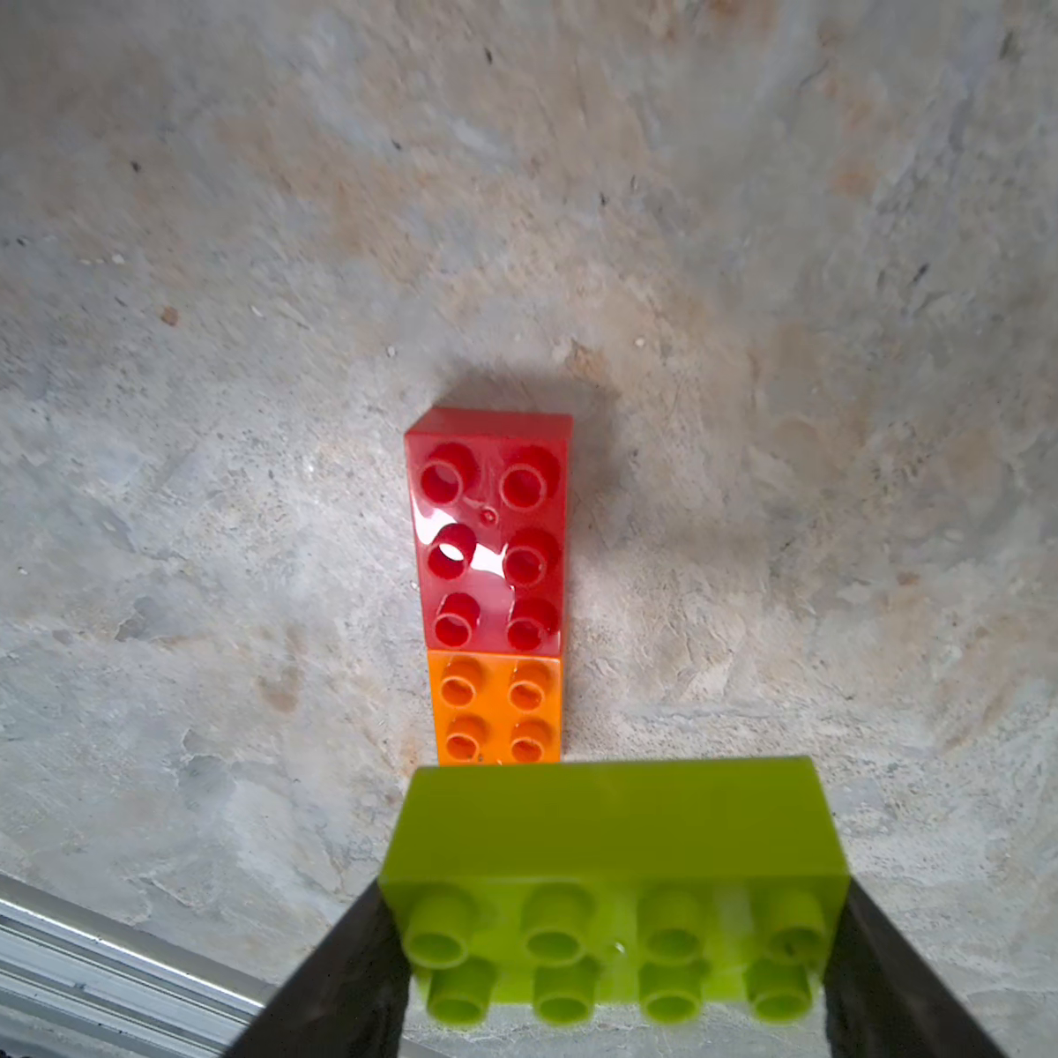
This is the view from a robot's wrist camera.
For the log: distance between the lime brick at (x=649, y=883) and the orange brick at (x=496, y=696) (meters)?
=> Approx. 0.073 meters
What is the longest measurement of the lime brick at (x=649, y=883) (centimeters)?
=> Approx. 6.2 centimeters
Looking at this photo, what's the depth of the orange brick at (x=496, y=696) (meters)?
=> Approx. 0.143 meters
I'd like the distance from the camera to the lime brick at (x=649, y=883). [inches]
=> Approx. 3.1 inches
